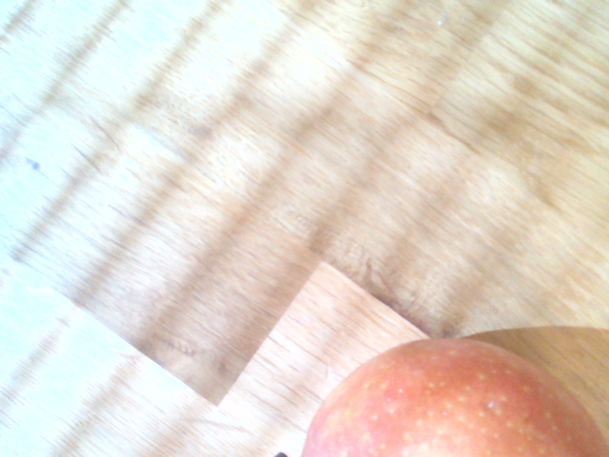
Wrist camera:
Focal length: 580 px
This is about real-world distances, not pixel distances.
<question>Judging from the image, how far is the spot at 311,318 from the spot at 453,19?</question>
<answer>0.110 m</answer>
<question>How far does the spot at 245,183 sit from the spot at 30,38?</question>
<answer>0.087 m</answer>
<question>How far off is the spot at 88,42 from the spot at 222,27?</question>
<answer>0.045 m</answer>
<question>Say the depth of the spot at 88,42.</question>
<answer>0.195 m</answer>
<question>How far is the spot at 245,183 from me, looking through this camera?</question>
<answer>0.191 m</answer>
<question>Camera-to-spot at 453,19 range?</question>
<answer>0.193 m</answer>
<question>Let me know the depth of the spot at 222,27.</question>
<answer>0.195 m</answer>
